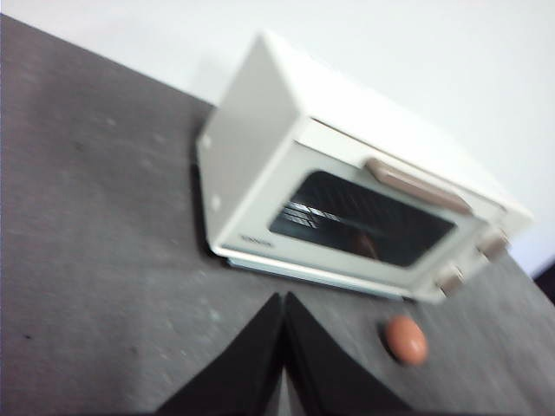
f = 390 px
Q: Check this for me: is the egg narrower than 0.031m?
A: Nope.
Q: Which direction on screen, down or up, brings the tan handle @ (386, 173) to the egg?
A: Down.
Q: Considering only horizontal position, should the tan handle be moved right or left to be centred in the frame?
A: Left.
Q: Should the egg be slid right or left to be centred horizontally, assuming the camera doesn't move?
A: Left.
